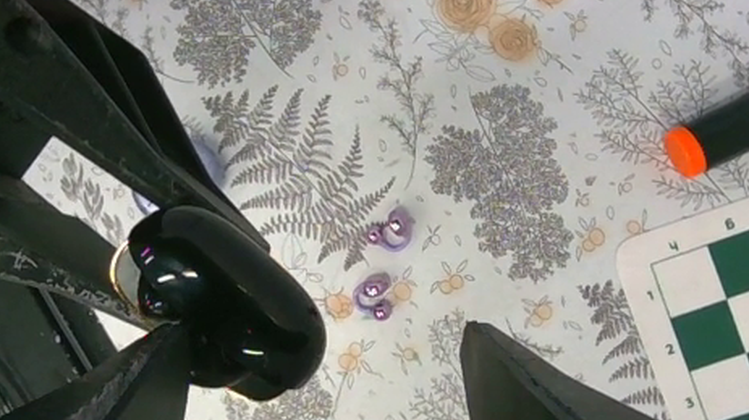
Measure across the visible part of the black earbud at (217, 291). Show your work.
Actual span ~ 5.2 cm
Endpoints: (160, 212), (287, 389)
Apparent span = sqrt((287 - 160)**2 + (389 - 212)**2) = 218 px
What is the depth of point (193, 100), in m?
0.493
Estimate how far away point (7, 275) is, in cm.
16.8
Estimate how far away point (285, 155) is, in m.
0.485
